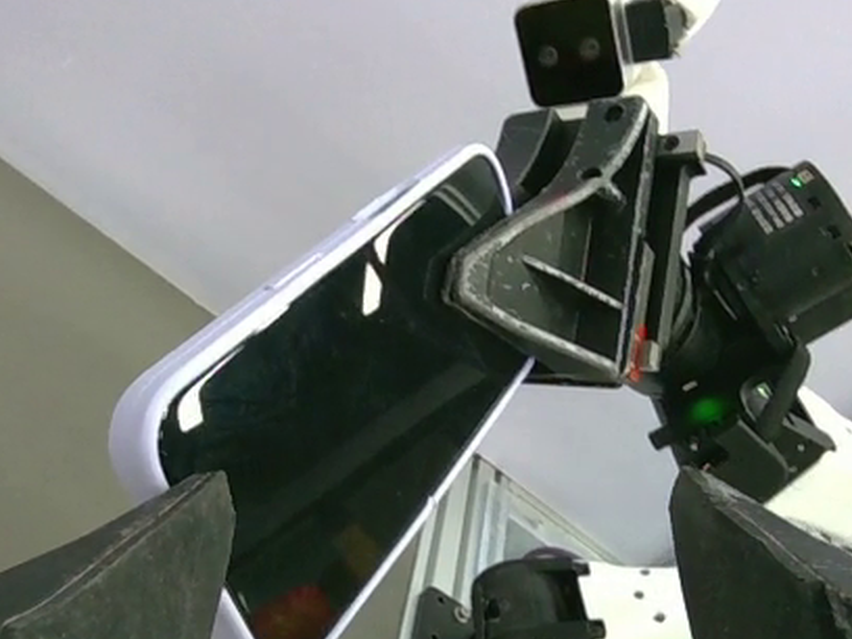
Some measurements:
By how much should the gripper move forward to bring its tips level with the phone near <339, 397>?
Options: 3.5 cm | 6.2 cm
3.5 cm
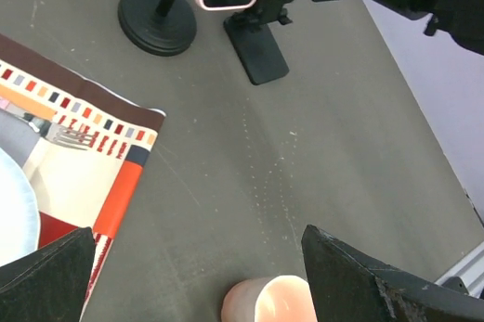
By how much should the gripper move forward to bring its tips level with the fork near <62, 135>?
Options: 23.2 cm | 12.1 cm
23.2 cm
